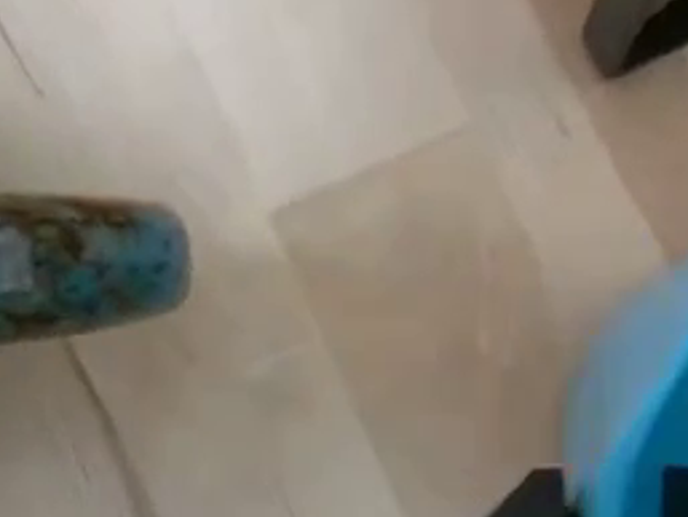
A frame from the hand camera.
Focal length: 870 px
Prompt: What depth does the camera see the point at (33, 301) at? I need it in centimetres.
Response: Roughly 10.9 centimetres.

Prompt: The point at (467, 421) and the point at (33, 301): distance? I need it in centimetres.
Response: Looks like 10.2 centimetres.

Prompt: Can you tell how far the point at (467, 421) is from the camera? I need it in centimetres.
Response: The depth is 18.5 centimetres.

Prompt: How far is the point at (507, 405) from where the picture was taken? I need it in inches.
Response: It's roughly 7.3 inches from the lens.

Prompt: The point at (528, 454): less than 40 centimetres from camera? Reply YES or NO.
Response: YES

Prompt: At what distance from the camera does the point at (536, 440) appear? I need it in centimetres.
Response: Approximately 18.3 centimetres.

